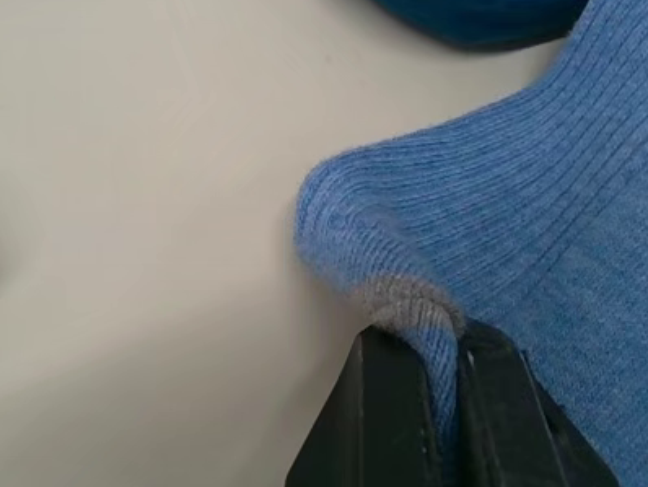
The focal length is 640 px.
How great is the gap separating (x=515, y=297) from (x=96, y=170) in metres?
0.078

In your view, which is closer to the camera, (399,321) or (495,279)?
(399,321)

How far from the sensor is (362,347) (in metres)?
0.077

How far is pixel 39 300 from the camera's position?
107 mm

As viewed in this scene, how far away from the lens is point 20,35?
0.138 m

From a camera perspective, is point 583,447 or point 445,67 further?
point 445,67

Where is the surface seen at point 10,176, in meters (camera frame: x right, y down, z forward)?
(-0.056, -0.012, 0.119)

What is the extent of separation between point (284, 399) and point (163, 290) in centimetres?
2.8

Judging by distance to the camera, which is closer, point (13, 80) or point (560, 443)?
point (560, 443)

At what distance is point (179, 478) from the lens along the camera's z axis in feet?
0.306

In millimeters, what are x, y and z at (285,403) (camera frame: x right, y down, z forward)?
(-6, 25, 98)

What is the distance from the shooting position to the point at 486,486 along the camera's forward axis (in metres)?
0.059

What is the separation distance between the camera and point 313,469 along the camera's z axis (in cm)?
6.2

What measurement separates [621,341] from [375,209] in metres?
0.043

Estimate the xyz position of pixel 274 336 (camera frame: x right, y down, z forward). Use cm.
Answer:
(-0.8, 1.5, 10.4)

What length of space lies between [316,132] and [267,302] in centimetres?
3.9

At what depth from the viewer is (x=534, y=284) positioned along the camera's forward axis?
0.332 feet

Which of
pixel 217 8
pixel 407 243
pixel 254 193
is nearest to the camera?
pixel 407 243

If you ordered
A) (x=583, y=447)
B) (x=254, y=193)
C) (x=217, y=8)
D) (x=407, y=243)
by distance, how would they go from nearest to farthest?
(x=583, y=447) → (x=407, y=243) → (x=254, y=193) → (x=217, y=8)

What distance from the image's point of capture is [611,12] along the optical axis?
12.1 cm

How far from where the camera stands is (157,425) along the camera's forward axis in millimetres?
97

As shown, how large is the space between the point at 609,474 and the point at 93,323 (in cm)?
8.0

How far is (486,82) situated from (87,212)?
8.5 centimetres
